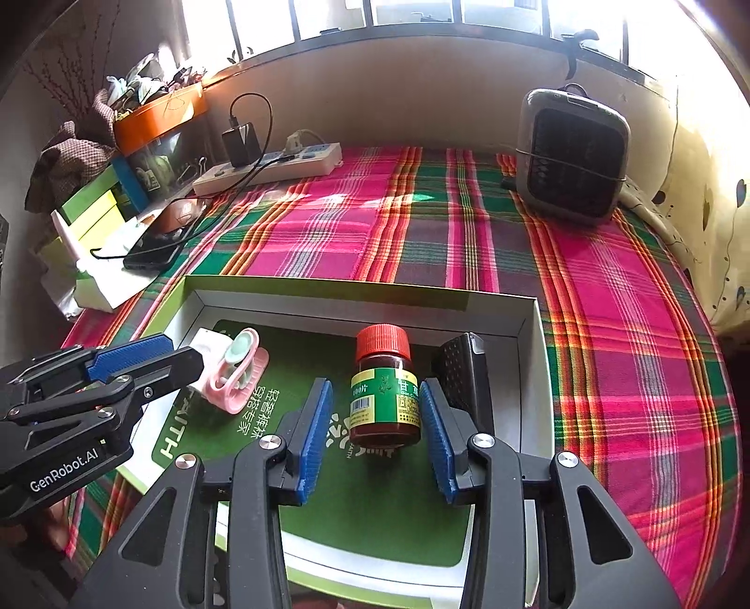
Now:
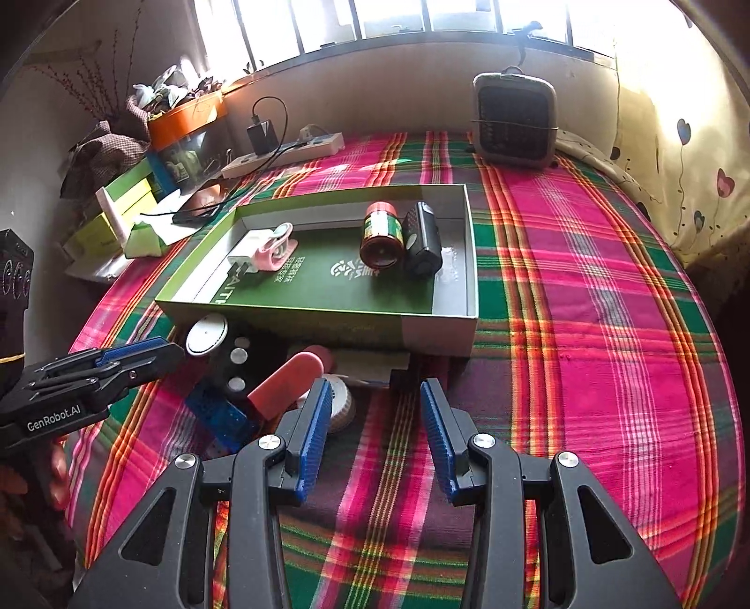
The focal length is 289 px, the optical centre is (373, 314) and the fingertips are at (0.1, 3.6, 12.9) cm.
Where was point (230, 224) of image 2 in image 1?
[180, 300]
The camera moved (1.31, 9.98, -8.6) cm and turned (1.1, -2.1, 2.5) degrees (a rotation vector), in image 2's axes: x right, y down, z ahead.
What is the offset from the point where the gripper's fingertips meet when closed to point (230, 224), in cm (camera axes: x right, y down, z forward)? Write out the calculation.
Match in image 1: (180, 300)
Lens distortion: too large to triangulate
Depth by eye ≈ 27.5 cm
Right of the camera ≈ -15.5 cm
Down from the camera ≈ -9.8 cm
Offset = (right, down, depth) - fingertips = (-15.5, -9.8, 27.5) - (0.1, 3.6, 12.9) = (-15.6, -13.4, 14.6) cm
Between the fingers? no
